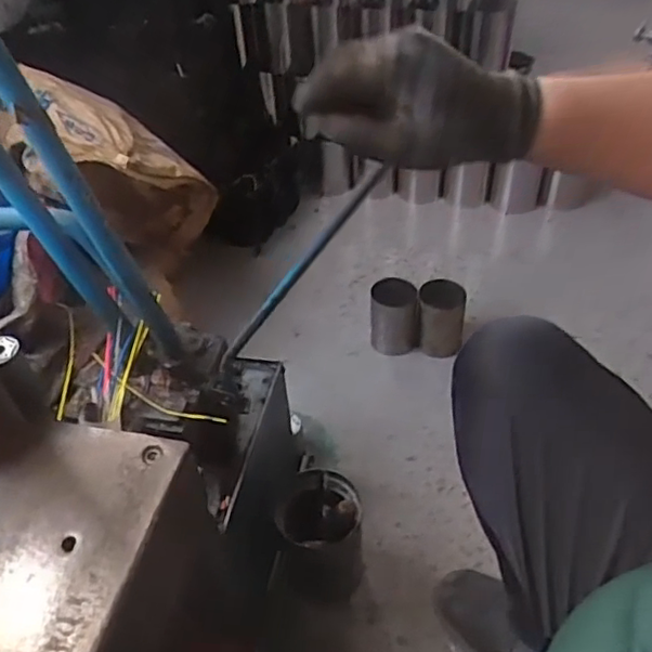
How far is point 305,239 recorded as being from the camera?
1.642 metres

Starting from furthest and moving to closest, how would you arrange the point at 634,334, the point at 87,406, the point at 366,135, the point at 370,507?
1. the point at 634,334
2. the point at 370,507
3. the point at 87,406
4. the point at 366,135

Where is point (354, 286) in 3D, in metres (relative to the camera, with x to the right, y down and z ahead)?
(0.063, -0.087, 1.434)

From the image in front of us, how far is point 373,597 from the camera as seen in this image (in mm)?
926

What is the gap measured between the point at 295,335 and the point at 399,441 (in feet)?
1.063

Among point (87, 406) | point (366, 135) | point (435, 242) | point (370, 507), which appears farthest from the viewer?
point (435, 242)

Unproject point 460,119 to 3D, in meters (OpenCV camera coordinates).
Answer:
(0.088, -0.134, 0.421)

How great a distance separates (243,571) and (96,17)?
116.7 centimetres

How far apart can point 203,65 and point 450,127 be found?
114.9cm

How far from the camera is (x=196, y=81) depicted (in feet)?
4.701

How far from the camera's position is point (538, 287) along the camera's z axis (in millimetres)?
1408

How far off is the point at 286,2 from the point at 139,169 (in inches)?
26.17

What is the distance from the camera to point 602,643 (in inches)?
16.00

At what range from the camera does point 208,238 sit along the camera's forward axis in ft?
5.006

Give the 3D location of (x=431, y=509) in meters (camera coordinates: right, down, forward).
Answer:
(0.169, 0.293, 1.035)

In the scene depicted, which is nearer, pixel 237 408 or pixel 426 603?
pixel 237 408

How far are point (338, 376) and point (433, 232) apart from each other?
20.81 inches

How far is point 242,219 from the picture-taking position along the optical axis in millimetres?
1493

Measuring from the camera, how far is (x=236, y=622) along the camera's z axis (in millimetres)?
884

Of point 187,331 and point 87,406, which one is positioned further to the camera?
point 187,331

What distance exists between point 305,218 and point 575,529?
1.192 meters

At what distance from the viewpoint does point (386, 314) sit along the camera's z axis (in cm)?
123.5

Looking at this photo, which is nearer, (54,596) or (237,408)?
(54,596)
